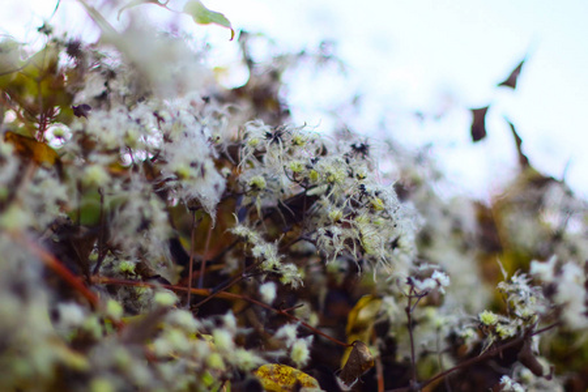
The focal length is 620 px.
Input: How much distance separates the camera from the twig at pixel [217, 294]? A rough figure will do.
Output: 35 centimetres
Input: Which one is more distant from the lens: the thin branch at pixel [191, 258] or the yellow leaf at pixel [361, 322]?
Output: the yellow leaf
Input: What's the camera's distance to the dark silhouetted leaf at pixel [519, 148]? A rough figure will do.
Output: 43 centimetres
